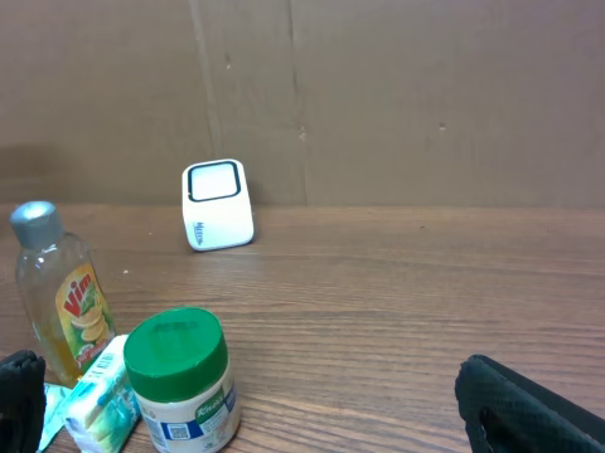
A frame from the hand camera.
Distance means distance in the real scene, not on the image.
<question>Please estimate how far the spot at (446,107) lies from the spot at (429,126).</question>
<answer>32 mm.</answer>
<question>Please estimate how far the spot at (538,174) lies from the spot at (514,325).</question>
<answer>274 mm.</answer>
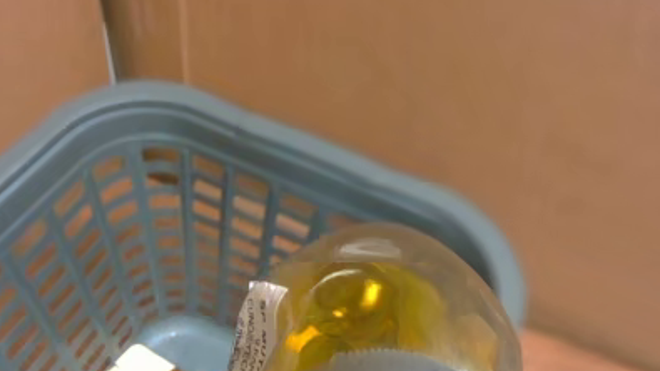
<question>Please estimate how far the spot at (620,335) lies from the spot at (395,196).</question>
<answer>409 mm.</answer>
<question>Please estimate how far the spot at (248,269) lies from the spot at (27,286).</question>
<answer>164 mm.</answer>
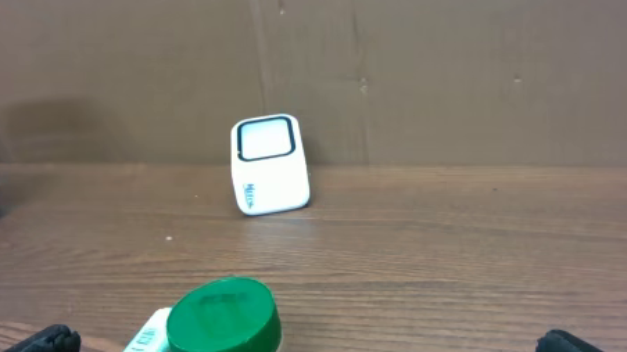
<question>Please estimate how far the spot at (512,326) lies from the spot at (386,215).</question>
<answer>202 mm.</answer>
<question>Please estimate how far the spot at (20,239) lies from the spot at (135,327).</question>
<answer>296 mm.</answer>
